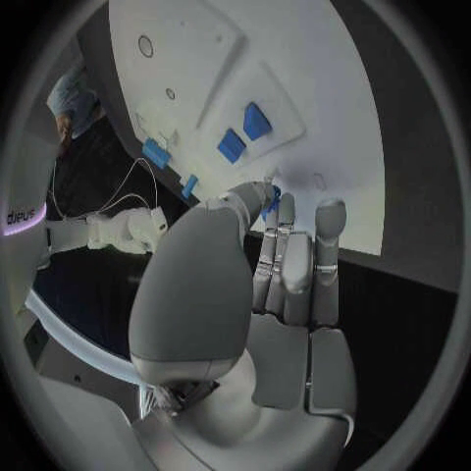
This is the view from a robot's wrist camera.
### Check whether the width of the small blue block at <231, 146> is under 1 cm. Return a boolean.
false

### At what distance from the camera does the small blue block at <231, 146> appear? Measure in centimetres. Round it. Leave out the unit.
11

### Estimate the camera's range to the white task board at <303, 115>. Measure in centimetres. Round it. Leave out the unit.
7

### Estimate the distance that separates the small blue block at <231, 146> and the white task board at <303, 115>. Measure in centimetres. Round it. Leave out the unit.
7

